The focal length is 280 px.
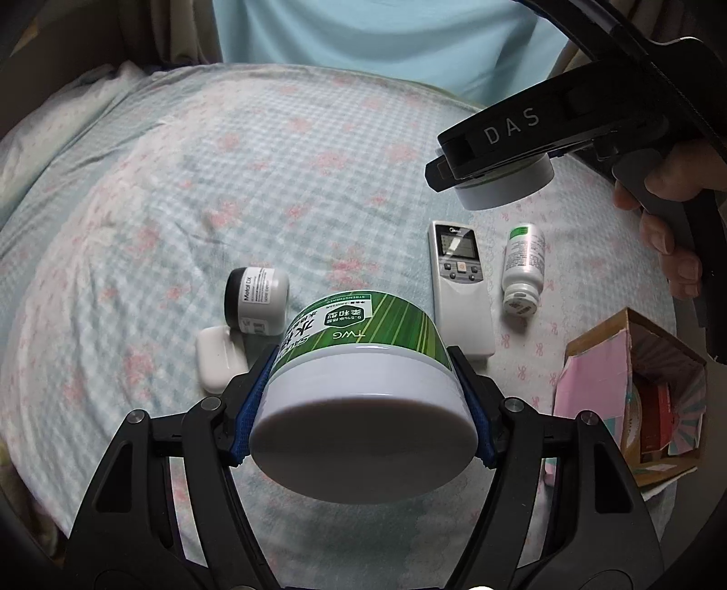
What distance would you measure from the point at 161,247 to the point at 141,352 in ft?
0.400

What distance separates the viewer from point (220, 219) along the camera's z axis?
0.933 ft

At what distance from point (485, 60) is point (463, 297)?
81.3cm

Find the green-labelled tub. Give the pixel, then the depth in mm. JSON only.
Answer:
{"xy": [364, 386], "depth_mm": 63}

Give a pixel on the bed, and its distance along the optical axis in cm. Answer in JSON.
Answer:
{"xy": [191, 191], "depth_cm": 30.3}

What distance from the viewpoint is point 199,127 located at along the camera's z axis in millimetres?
374

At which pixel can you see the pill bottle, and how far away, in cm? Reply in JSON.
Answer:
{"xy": [523, 268], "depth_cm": 26.1}

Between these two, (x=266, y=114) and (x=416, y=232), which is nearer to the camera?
(x=416, y=232)

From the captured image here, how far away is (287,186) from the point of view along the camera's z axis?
1.052 feet

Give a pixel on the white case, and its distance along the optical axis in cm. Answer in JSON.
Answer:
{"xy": [218, 363], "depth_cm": 19.7}

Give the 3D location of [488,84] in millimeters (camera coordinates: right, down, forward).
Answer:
(395, -618, 668)

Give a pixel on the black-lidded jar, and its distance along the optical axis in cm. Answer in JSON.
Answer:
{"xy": [257, 302], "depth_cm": 19.7}

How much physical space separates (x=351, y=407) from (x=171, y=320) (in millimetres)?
244

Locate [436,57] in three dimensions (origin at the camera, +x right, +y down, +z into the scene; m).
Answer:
(0.222, -0.680, 0.644)

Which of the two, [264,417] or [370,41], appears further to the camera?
[370,41]

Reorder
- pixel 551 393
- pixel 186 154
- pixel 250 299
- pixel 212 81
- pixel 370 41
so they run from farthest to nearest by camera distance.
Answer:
pixel 370 41, pixel 212 81, pixel 186 154, pixel 551 393, pixel 250 299

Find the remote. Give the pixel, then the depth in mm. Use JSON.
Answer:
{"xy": [459, 286], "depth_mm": 267}

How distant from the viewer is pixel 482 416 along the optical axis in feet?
0.227

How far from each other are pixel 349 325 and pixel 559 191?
52.4cm

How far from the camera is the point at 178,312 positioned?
0.748 feet

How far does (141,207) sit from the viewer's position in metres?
0.279

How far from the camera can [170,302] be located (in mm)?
230

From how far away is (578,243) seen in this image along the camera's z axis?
34.8cm
